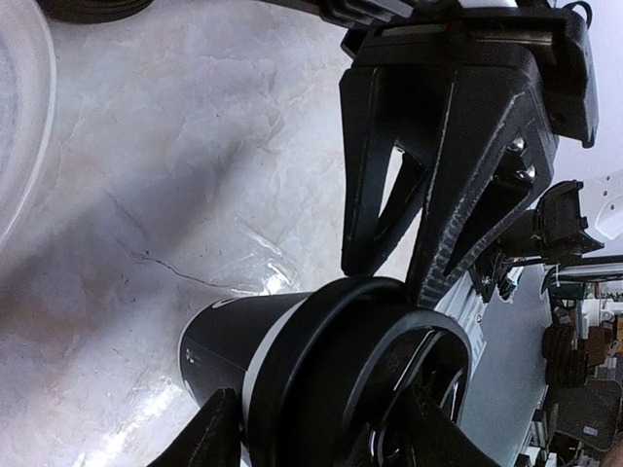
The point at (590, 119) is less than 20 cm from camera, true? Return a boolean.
True

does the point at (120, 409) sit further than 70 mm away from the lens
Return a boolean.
True

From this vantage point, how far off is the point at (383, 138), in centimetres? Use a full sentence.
The point at (383, 138) lies at roughly 12.8 cm from the camera.

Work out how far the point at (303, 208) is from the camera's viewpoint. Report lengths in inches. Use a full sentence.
Relative to the camera, the point at (303, 208) sits at a depth of 8.9 in.

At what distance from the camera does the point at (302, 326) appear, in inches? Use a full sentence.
Relative to the camera, the point at (302, 326) sits at a depth of 3.1 in.

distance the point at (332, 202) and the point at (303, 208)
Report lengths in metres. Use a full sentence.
Going straight from the point at (332, 202) to the point at (303, 208) covers 0.027 m.

